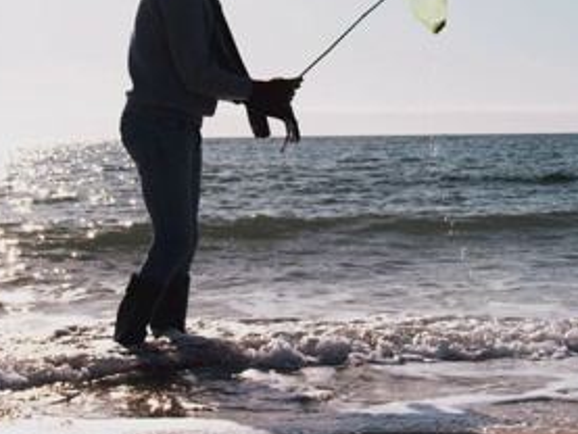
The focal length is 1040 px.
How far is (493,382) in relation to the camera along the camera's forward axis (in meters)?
4.71

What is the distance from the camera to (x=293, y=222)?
1463 cm

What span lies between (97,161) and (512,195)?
3330 cm

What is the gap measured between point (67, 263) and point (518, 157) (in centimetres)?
3751

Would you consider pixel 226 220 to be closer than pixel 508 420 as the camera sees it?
No

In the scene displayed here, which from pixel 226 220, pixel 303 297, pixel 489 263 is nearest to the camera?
pixel 303 297

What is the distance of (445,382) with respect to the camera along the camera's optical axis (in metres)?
4.75

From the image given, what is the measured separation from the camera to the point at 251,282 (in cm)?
907

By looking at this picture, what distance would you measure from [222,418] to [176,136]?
1.59m

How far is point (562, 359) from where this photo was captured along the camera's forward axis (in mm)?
5217

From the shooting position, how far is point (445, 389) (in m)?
4.60

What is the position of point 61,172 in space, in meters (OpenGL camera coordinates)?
(-8.39, 1.69, -39.77)

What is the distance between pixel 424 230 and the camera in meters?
14.1

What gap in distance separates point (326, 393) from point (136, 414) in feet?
2.82

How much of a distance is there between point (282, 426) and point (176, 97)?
6.21 ft

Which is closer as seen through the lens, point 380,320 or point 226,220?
point 380,320

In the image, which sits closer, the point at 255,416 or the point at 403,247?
the point at 255,416

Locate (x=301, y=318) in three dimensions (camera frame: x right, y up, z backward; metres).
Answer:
(0.09, -0.67, -6.92)

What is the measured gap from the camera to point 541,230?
46.9ft

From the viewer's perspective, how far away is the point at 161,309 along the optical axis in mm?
5554

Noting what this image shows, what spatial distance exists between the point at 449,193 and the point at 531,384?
1791cm

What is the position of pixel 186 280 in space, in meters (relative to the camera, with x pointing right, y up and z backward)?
(-0.53, -0.33, -5.54)

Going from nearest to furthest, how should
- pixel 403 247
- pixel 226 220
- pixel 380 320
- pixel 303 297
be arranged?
pixel 380 320, pixel 303 297, pixel 403 247, pixel 226 220
